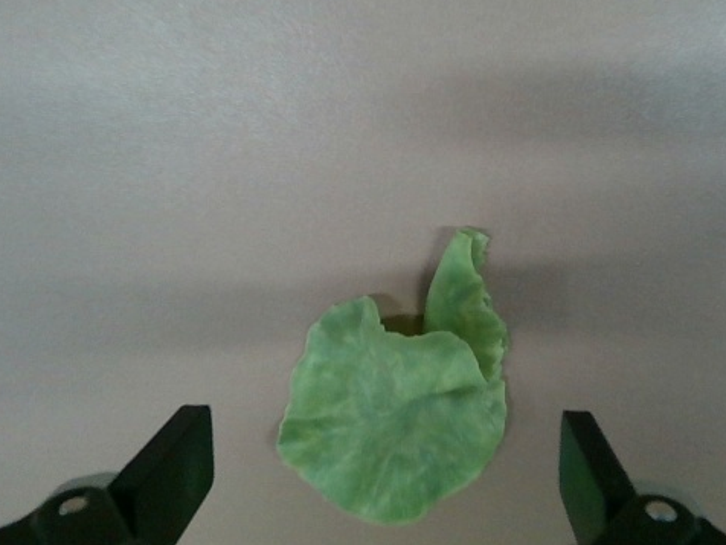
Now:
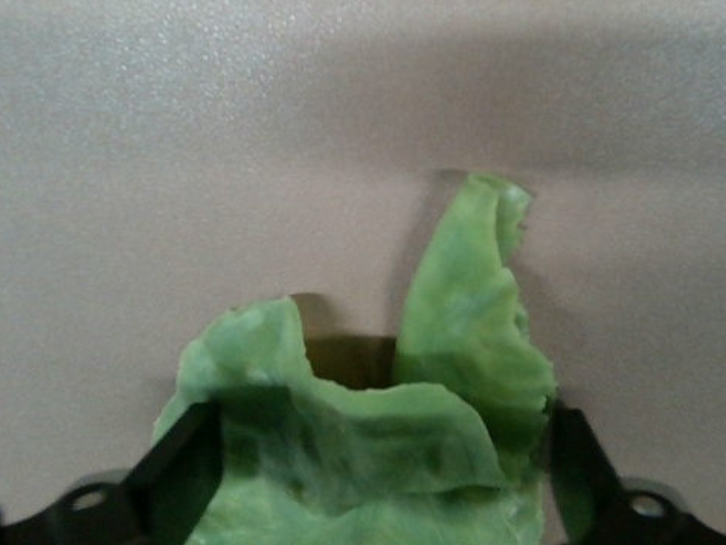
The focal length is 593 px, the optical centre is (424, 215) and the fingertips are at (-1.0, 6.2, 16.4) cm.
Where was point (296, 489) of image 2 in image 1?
[372, 399]
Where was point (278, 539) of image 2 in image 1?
[363, 430]
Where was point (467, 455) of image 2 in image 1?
[464, 369]
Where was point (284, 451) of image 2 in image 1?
[365, 379]
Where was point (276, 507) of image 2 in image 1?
[361, 412]
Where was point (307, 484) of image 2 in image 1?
[378, 396]
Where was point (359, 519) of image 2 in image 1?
[407, 415]
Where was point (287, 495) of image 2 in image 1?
[367, 404]
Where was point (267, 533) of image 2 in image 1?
[357, 427]
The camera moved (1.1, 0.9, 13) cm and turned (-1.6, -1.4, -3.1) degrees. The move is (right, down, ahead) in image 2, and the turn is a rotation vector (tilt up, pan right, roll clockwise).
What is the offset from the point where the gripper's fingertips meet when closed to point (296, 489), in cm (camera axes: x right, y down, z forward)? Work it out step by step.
In image 1: (372, 399)
Lens distortion: small
With the camera's turn undone = (372, 399) rotated by (1.6, 1.4, 3.1) degrees = (378, 378)
Parallax in y = 378 − 489 = -111 px
Pixels from centre = 378 − 215 = 163 px
Depth = (focal length × move down − pixels from centre × move ahead) / parallax = (593 × 0.9 − 163 × 13) / (-111) = (533.7 − 2119) / (-111) = -1585.3 / (-111) = 14.3 cm
Right of the camera = (x − centre x) × depth / focal length = (296 − 424) × 14.3 / 593 = -3.1 cm
Down from the camera = (y − centre y) × depth / focal length = (489 − 215) × 14.3 / 593 = 6.6 cm
Offset = (right, down, depth) − fingertips = (-3.1, 6.6, 14.3) − (-1.0, 6.2, 16.4) = (-2.1, 0.4, -2.1) cm
Would closing now pinch that exact spot? maybe
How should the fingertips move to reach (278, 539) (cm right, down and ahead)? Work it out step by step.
In image 1: (363, 430)
Lens distortion: small
With the camera's turn undone = (363, 430) rotated by (1.6, 1.4, 3.1) degrees = (367, 408)
Parallax in y = 408 − 539 = -131 px
Pixels from centre = 408 − 215 = 193 px
Depth = (focal length × move down − pixels from centre × move ahead) / parallax = (593 × 0.9 − 193 × 13) / (-131) = (533.7 − 2509) / (-131) = -1975.3 / (-131) = 15.1 cm
Right of the camera = (x − centre x) × depth / focal length = (278 − 424) × 15.1 / 593 = -3.7 cm
Down from the camera = (y − centre y) × depth / focal length = (539 − 215) × 15.1 / 593 = 8.3 cm
Offset = (right, down, depth) − fingertips = (-3.7, 8.3, 15.1) − (-1.0, 6.2, 16.4) = (-2.7, 2.1, -1.3) cm
Would closing now pinch that exact spot? no
